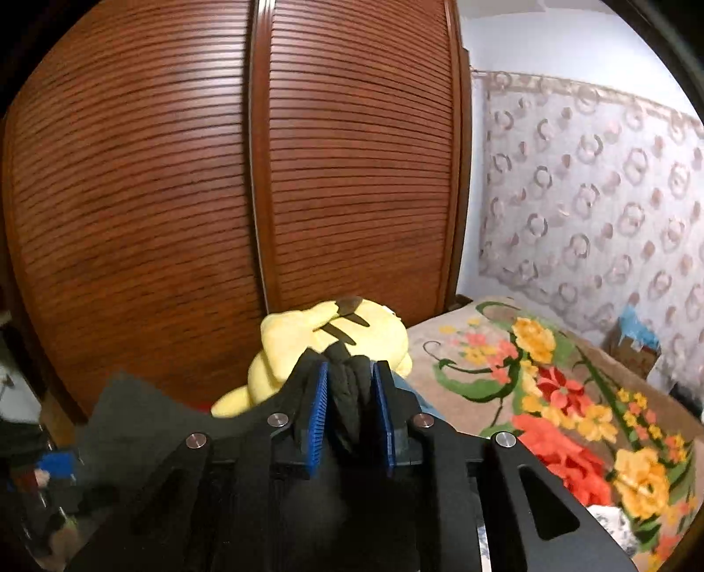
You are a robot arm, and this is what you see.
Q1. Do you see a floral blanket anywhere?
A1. yes

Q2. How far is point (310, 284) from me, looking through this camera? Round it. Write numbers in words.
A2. seventy-nine centimetres

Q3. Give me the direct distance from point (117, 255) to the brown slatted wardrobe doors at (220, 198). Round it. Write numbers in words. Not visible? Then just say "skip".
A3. twenty-nine centimetres

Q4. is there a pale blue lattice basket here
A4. no

